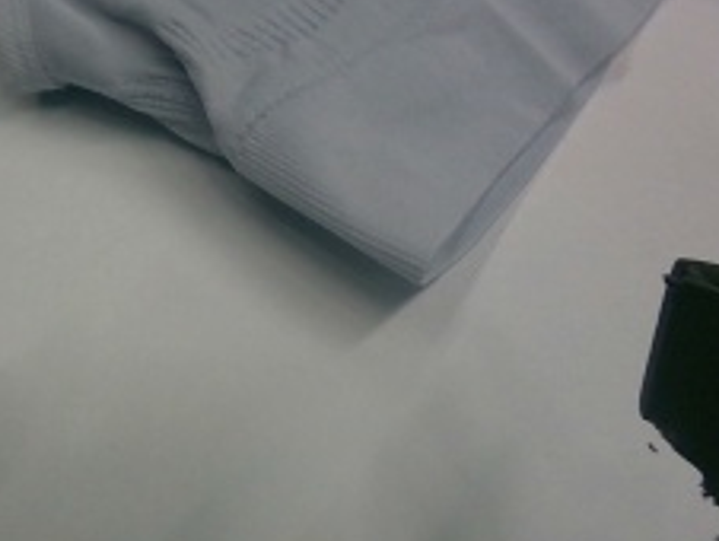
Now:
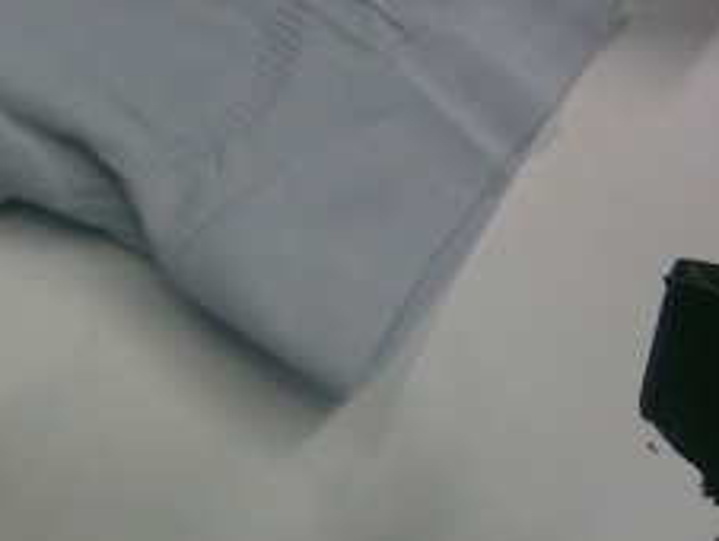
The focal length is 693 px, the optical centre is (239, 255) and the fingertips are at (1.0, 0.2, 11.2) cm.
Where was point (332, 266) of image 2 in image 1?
[400, 162]
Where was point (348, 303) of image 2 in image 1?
[418, 196]
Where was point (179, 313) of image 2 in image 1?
[235, 204]
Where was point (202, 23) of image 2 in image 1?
out of view
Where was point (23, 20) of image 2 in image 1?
out of view
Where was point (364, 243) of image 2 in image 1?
[432, 146]
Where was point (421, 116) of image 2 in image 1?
[491, 32]
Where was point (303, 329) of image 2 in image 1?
[373, 212]
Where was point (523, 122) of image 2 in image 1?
[594, 51]
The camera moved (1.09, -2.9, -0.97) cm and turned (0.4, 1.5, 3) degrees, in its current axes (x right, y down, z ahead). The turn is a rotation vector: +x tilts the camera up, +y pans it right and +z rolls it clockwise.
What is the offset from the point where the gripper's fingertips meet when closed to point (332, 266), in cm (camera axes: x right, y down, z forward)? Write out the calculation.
In image 1: (400, 162)
Lens distortion: small
Without the rotation = (400, 162) rotated by (-0.4, -1.5, -3) degrees = (376, 160)
Disparity in y = 160 - 266 = -106 px
Pixels from centre = 160 - 255 = -95 px
Depth = (focal length * move down - pixels from centre * move ahead) / disparity = (693 * (-2.9) - (-95) * (-0.97)) / (-106) = (-2009.7 - 92.15) / (-106) = -2101.85 / (-106) = 19.8 cm
Right of the camera = (x - centre x) * depth / focal length = (332 - 239) * 19.8 / 693 = 2.7 cm
Down from the camera = (y - centre y) * depth / focal length = (266 - 255) * 19.8 / 693 = 0.3 cm
Offset = (right, down, depth) - fingertips = (2.7, 0.3, 19.8) - (1.0, 0.2, 11.2) = (1.7, 0.1, 8.6) cm
Would the fingertips close on that exact spot? no
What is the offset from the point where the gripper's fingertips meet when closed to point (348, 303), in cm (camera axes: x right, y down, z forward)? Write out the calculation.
In image 1: (418, 196)
Lens distortion: small
Without the rotation = (418, 196) rotated by (-0.4, -1.5, -3) degrees = (396, 192)
Disparity in y = 192 - 303 = -111 px
Pixels from centre = 192 - 255 = -63 px
Depth = (focal length * move down - pixels from centre * move ahead) / disparity = (693 * (-2.9) - (-63) * (-0.97)) / (-111) = (-2009.7 - 61.11) / (-111) = -2070.81 / (-111) = 18.7 cm
Right of the camera = (x - centre x) * depth / focal length = (348 - 239) * 18.7 / 693 = 2.9 cm
Down from the camera = (y - centre y) * depth / focal length = (303 - 255) * 18.7 / 693 = 1.3 cm
Offset = (right, down, depth) - fingertips = (2.9, 1.3, 18.7) - (1.0, 0.2, 11.2) = (1.9, 1.1, 7.5) cm
Would the fingertips close on that exact spot? no
